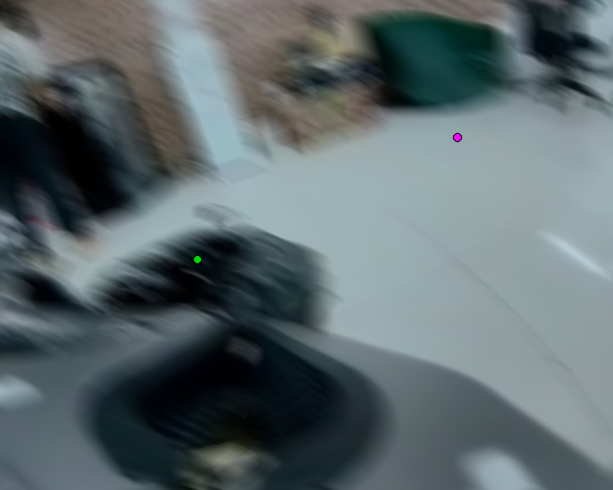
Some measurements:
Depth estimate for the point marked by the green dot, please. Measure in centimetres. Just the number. 22.5
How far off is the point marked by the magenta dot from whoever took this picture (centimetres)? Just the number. 105.8
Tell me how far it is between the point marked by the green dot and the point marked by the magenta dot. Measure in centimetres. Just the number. 132.7
